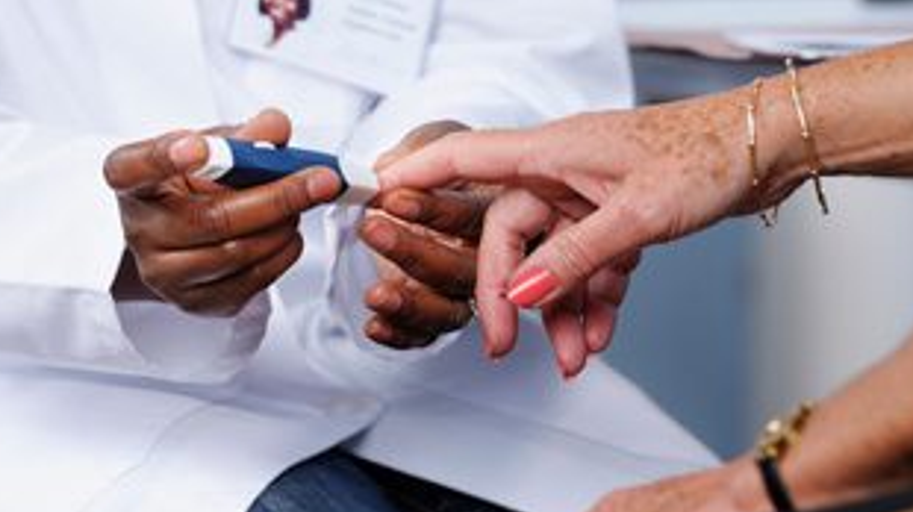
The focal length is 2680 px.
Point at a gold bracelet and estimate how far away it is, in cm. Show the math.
Location: (805, 133)
Opposite edges: (787, 57), (826, 213)
Span in pixels = √((826 - 787)² + (213 - 57)²) = 161 px
Physical span ≈ 6.7 cm
Distance = focal length × physical span / span in pixels = 2680 × 6.7 / 161 = 111.5 cm
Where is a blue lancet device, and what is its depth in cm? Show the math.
Location: (278, 166)
Opposite edges: (207, 154), (375, 180)
Span in pixels = √((375 - 207)² + (180 - 154)²) = 170 px
Physical span ≈ 6.6 cm
Distance = focal length × physical span / span in pixels = 2680 × 6.6 / 170 = 104.0 cm
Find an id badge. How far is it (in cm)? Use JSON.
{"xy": [334, 7], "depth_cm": 129.7}
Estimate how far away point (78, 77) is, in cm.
124.9
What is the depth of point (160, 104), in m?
1.24
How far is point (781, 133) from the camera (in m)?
1.11
